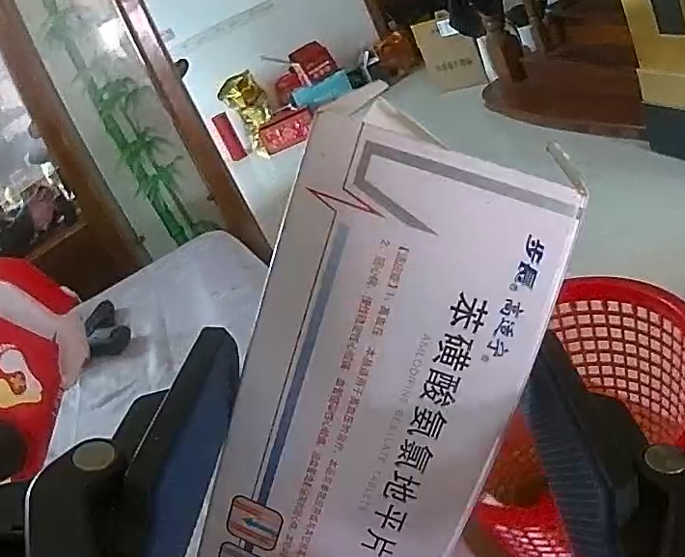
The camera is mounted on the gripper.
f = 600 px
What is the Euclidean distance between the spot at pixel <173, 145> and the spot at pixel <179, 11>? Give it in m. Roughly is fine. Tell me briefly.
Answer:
Just about 3.6 m.
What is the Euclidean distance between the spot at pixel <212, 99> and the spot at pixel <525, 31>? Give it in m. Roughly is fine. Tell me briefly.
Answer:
Just about 2.6 m.
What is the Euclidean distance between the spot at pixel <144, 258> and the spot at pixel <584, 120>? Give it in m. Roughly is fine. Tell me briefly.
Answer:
Just about 2.0 m.
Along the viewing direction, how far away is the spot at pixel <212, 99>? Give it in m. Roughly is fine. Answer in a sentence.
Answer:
It's about 4.5 m away.
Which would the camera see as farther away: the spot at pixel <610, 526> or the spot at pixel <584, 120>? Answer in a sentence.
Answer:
The spot at pixel <584, 120> sits farther back.
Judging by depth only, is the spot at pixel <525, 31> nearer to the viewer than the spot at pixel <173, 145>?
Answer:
No
